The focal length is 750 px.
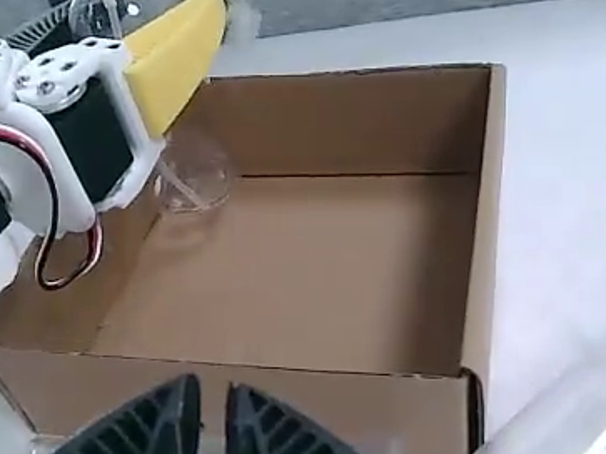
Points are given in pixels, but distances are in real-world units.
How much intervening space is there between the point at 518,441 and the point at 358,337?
7.3cm

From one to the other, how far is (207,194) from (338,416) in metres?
0.170

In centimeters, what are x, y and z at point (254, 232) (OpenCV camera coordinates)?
(-2.2, 0.3, 34.8)

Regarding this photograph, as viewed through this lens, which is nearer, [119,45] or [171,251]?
[119,45]

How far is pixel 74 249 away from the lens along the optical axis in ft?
0.983

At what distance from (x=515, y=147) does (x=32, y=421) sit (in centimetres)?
25.0

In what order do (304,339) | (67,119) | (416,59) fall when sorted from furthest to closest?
1. (416,59)
2. (304,339)
3. (67,119)

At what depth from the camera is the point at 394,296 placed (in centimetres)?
30.6

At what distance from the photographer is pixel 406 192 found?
1.162ft

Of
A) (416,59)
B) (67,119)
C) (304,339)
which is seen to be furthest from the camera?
(416,59)

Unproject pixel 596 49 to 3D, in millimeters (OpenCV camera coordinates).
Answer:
(156, -94, 426)

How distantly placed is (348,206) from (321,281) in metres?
0.049

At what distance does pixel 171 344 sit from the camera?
0.983 ft

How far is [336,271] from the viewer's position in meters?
0.322

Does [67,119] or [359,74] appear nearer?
[67,119]

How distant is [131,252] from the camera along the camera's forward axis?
13.35 inches

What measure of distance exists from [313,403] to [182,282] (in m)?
0.123

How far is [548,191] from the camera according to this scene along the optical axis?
342 millimetres

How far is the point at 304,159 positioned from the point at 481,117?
0.083m

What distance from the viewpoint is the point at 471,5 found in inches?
19.31

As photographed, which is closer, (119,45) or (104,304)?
(119,45)

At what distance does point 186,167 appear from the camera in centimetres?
37.5

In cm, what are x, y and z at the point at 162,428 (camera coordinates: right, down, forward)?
(-2.2, 3.2, 11.8)
